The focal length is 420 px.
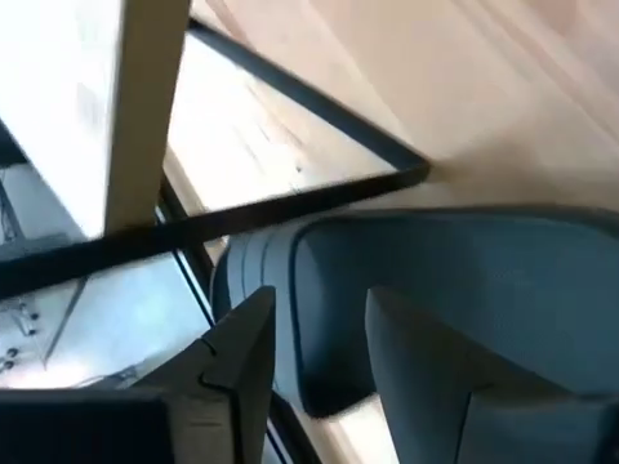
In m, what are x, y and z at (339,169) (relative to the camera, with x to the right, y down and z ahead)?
(0.016, -0.033, 0.224)

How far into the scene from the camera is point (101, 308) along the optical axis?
9.419ft

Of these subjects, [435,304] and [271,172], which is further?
[271,172]

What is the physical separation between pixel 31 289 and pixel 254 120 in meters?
0.202

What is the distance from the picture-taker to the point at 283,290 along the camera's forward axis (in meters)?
0.188

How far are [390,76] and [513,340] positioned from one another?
12.4 centimetres

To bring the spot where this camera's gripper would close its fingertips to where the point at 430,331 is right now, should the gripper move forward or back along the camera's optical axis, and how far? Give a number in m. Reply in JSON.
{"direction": "back", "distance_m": 0.032}

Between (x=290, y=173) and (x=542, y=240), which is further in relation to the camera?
(x=290, y=173)

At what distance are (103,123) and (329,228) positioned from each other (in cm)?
12.3

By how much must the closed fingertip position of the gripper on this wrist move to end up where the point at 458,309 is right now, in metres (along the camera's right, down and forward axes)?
(0.054, 0.011, 0.057)

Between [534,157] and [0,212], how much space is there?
381.6 cm

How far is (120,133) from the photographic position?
76 mm

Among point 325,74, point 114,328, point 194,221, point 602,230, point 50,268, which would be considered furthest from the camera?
point 114,328

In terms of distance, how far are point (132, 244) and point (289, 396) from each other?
0.439 feet

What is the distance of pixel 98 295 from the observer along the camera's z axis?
2.862 m

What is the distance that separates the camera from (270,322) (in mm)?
89

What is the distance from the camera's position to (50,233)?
314.8 cm

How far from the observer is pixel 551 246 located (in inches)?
5.49

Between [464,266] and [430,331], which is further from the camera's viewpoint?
[464,266]

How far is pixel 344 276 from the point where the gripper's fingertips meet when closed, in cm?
7.9

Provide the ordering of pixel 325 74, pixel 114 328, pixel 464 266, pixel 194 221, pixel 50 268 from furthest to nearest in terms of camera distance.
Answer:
pixel 114 328 > pixel 325 74 > pixel 464 266 > pixel 194 221 > pixel 50 268

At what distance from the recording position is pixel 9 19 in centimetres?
10.4

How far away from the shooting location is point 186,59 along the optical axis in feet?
0.950

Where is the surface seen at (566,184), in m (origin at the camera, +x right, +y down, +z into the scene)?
(0.094, -0.017, 0.156)

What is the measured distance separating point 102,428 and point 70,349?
4243 millimetres

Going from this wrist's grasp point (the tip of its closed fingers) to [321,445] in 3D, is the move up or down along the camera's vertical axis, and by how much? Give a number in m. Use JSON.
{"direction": "down", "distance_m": 0.123}

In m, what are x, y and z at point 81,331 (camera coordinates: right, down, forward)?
(-1.836, 0.806, 3.261)
